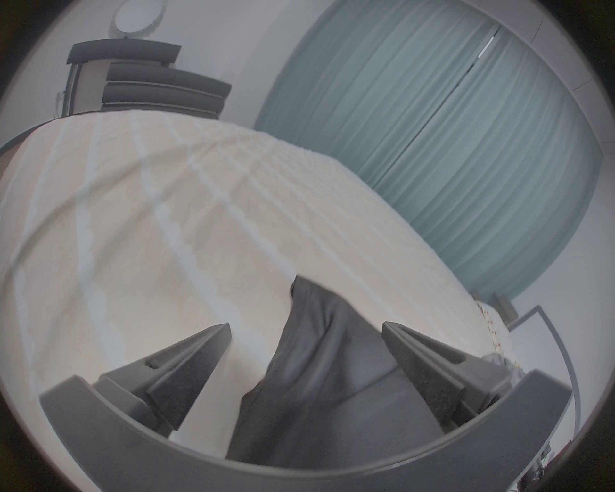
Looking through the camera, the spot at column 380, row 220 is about 52.0 centimeters away.
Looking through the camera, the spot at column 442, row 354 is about 4.9 centimeters away.
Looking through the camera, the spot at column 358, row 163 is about 127.5 centimeters away.
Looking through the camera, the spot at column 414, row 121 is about 93.7 centimeters away.
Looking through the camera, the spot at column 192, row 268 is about 11.2 centimeters away.
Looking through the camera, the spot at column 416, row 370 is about 5.4 centimeters away.
